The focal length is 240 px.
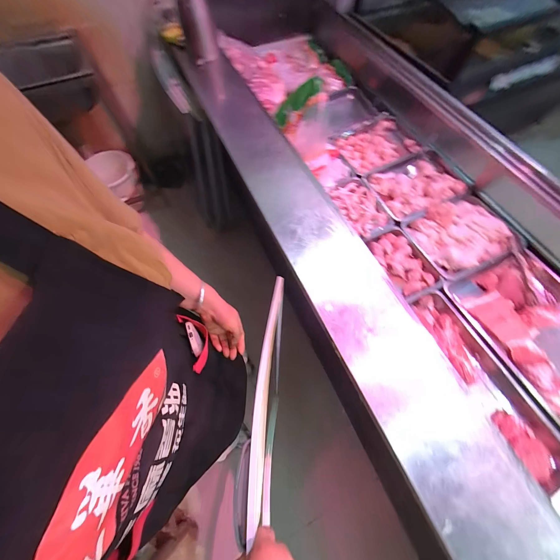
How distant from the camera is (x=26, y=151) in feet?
0.523

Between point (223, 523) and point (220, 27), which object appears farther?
point (220, 27)

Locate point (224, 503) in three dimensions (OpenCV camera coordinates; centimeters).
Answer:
(-24.4, 98.3, 107.5)

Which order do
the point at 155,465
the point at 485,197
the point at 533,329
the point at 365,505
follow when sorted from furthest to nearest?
1. the point at 365,505
2. the point at 485,197
3. the point at 533,329
4. the point at 155,465

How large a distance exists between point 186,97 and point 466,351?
4.721ft

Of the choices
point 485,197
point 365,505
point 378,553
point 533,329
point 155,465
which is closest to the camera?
point 155,465

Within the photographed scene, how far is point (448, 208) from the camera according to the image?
956mm

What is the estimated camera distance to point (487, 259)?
2.930ft

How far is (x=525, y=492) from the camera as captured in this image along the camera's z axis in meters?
0.449

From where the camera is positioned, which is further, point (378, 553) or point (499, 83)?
point (499, 83)

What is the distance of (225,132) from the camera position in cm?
90.0

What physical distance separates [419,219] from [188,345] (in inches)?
37.48

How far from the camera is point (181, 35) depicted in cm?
99.5

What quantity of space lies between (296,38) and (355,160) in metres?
0.890

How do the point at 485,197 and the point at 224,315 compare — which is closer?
the point at 224,315

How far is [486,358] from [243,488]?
32.78 inches

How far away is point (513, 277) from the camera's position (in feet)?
2.866

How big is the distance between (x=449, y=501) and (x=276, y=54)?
189.0 cm

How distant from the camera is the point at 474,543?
16.13 inches

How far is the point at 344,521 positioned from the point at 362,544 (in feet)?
0.343

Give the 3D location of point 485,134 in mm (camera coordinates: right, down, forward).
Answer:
(969, -688, 1154)

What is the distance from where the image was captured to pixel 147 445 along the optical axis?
0.240 metres

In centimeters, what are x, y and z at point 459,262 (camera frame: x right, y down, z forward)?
(66.2, -6.6, 90.3)
